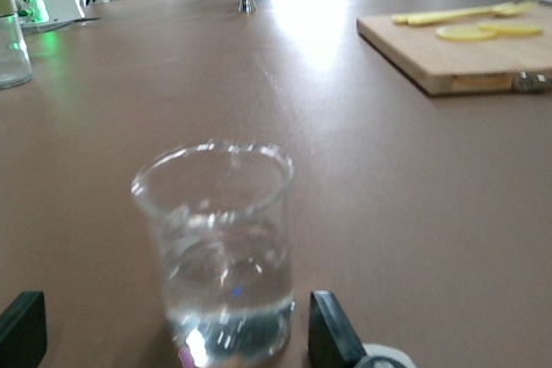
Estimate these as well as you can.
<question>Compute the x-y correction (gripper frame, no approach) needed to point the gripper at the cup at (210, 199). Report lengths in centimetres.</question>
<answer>It's 1.1 centimeters to the right and 2.8 centimeters up.</answer>
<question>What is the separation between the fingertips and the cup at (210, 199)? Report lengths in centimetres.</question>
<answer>5.3 centimeters away.</answer>
